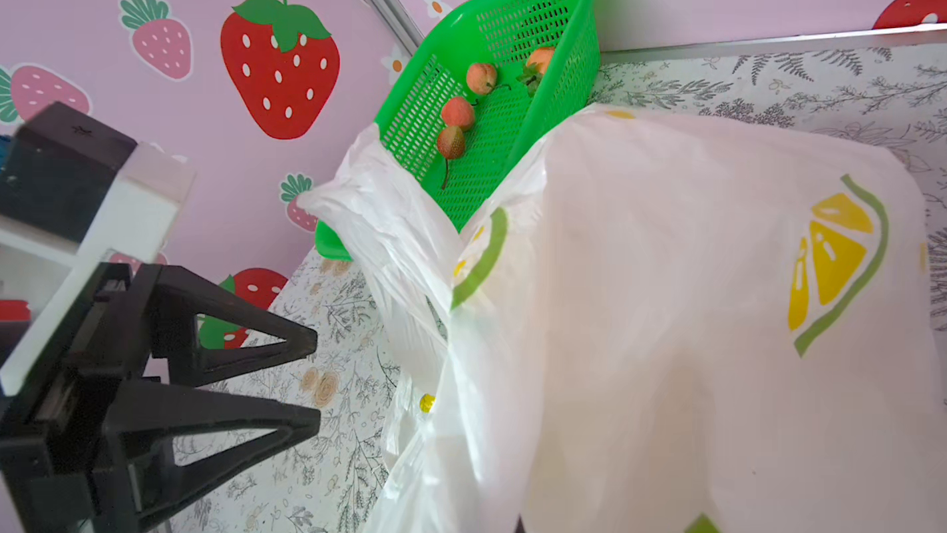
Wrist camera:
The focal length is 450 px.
Which side of the frame, right or left, would you cut away to lose the small bumpy red-yellow fruit at x=458, y=112 while keeping the red fruit at x=281, y=56?
Right.

From the camera's view, which side of the small bumpy red-yellow fruit at x=458, y=112 should I push, left or right, to slide it away from the red fruit at x=281, y=56?
Left.

